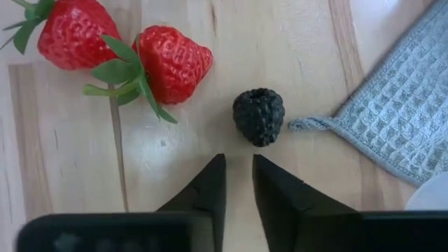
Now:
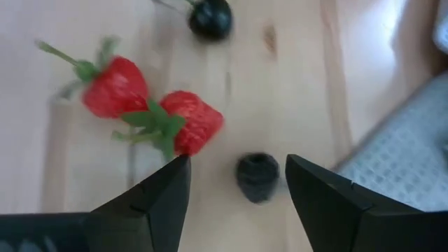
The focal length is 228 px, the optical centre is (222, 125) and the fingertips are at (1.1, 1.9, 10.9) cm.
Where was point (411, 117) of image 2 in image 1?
[431, 31]
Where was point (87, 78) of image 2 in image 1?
[37, 17]
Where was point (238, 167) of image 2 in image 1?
[234, 106]
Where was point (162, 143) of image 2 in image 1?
[145, 93]
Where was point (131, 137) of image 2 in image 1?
[110, 91]
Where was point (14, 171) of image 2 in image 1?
out of view
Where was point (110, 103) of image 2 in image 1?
[70, 44]
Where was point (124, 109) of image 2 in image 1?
[89, 52]
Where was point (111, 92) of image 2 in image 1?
[69, 30]
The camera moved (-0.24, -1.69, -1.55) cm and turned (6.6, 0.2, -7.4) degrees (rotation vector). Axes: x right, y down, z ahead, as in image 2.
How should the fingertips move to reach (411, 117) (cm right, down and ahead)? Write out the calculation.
Same point in image 1: (431, 31)
Lens distortion: small
With the camera's turn undone = (431, 31) rotated by (-6.6, -0.2, 7.4) degrees = (431, 87)
Disparity in y = 87 - 117 = -30 px
Pixels from centre = 87 - 125 = -38 px
Depth = (focal length · move down - pixels from centre · move ahead) / disparity = (228 · (-1.69) - (-38) · (-1.55)) / (-30) = (-385.32 - 58.9) / (-30) = -444.22 / (-30) = 14.8 cm
Right of the camera = (x - centre x) · depth / focal length = (411 - 222) · 14.8 / 228 = 12.3 cm
Down from the camera = (y - centre y) · depth / focal length = (117 - 125) · 14.8 / 228 = -0.5 cm
Offset = (right, down, depth) - fingertips = (12.3, -0.5, 14.8) - (1.1, 1.9, 10.9) = (11.2, -2.4, 3.9) cm
Between the fingers? no
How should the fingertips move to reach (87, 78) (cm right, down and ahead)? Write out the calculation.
Same point in image 1: (37, 17)
Lens distortion: small
With the camera's turn undone = (37, 17) rotated by (-6.6, -0.2, 7.4) degrees = (58, 26)
Disparity in y = 26 - 78 = -52 px
Pixels from centre = 26 - 125 = -99 px
Depth = (focal length · move down - pixels from centre · move ahead) / disparity = (228 · (-1.69) - (-99) · (-1.55)) / (-52) = (-385.32 - 153.45) / (-52) = -538.77 / (-52) = 10.4 cm
Right of the camera = (x - centre x) · depth / focal length = (87 - 222) · 10.4 / 228 = -6.2 cm
Down from the camera = (y - centre y) · depth / focal length = (78 - 125) · 10.4 / 228 = -2.1 cm
Offset = (right, down, depth) - fingertips = (-6.2, -2.1, 10.4) - (1.1, 1.9, 10.9) = (-7.3, -4.0, -0.5) cm
Between the fingers? no
